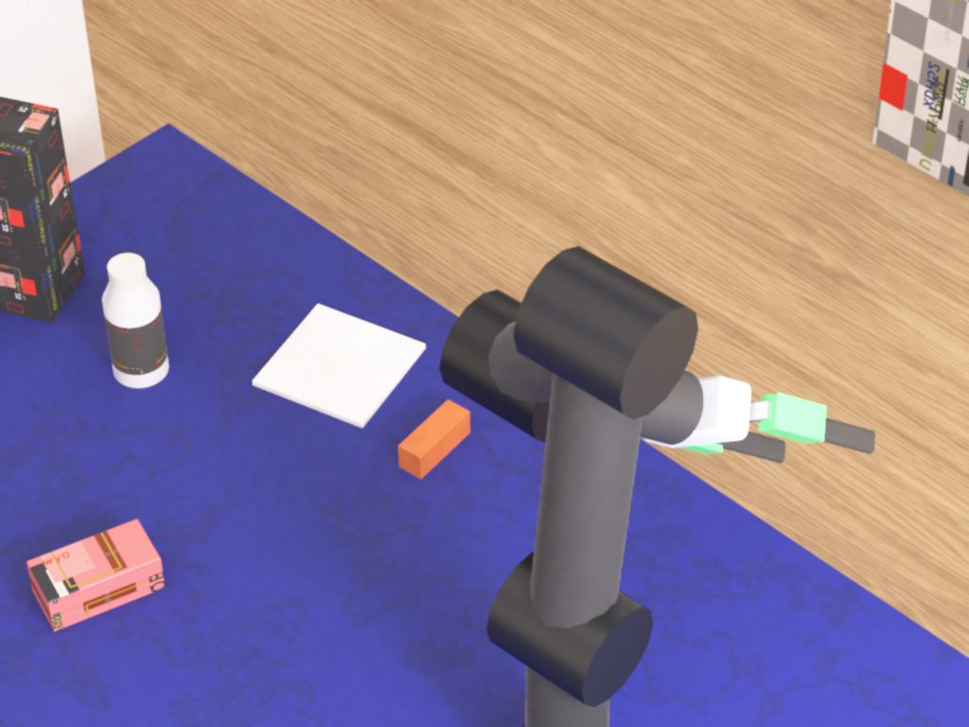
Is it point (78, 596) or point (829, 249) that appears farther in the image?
point (829, 249)

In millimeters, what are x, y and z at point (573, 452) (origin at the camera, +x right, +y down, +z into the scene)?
(54, 54, 1503)

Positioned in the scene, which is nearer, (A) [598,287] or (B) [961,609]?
(A) [598,287]

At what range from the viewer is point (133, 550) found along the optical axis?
6.207 ft

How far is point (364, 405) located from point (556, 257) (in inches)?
23.64

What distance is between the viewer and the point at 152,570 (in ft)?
6.203

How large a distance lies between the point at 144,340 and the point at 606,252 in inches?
51.58

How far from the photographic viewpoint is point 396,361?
2.079 m

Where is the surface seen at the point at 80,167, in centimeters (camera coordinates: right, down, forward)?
(-39.9, -19.4, 245.0)

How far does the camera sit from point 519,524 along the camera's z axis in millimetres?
1955

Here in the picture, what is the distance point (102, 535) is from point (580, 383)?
1.897ft

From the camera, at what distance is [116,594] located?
1.888 m

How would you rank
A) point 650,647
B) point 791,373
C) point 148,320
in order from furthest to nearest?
point 791,373 → point 148,320 → point 650,647

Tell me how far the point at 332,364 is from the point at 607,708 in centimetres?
50.2

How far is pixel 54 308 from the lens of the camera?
2117mm

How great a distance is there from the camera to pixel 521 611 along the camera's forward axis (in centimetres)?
161.3

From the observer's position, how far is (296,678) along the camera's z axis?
6.063ft

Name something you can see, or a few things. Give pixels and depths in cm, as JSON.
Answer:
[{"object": "block", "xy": [434, 439], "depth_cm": 198.6}, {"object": "box", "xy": [96, 575], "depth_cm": 187.5}]
